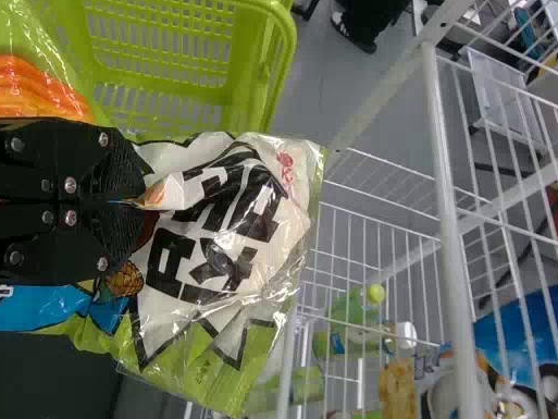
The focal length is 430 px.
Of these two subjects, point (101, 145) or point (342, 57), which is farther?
point (342, 57)

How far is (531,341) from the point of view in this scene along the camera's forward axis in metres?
0.368

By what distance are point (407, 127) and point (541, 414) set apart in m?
1.589

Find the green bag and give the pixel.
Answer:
(225,256)

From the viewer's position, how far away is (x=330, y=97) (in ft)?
5.686

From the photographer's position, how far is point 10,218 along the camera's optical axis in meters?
0.110

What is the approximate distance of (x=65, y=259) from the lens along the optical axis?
134 mm

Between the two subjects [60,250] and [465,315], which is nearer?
[60,250]

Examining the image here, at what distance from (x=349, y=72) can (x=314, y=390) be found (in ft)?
4.908

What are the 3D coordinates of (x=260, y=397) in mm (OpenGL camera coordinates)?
(-28, -289, -664)

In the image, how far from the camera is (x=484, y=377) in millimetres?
403

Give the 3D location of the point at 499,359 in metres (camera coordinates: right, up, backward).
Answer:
(0.208, -0.142, -0.400)

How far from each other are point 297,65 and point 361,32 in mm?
413

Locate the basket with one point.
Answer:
[164,38]

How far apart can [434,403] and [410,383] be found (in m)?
0.042

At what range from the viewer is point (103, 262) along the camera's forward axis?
0.505 ft

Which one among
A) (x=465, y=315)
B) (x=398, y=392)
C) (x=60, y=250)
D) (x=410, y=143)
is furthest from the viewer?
(x=410, y=143)

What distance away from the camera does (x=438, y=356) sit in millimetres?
459

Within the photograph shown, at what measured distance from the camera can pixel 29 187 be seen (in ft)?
0.385
